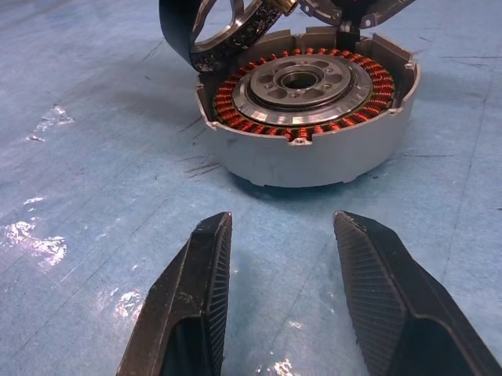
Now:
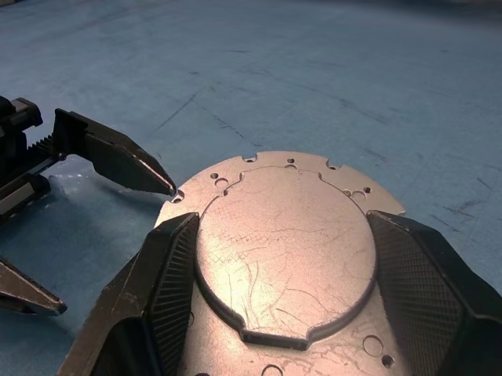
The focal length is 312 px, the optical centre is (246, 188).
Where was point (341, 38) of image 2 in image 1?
out of view
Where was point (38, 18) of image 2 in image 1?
out of view
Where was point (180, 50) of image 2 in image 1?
out of view
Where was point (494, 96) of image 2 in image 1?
out of view
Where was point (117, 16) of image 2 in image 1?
out of view
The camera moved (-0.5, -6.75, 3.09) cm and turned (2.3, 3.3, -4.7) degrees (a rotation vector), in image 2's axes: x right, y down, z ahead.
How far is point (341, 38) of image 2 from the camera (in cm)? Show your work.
In image 1: out of view, so can't triangulate
Estimated depth ≈ 33.4 cm
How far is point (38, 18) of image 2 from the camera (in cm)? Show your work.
In image 1: out of view, so can't triangulate
Estimated depth ≈ 49.2 cm
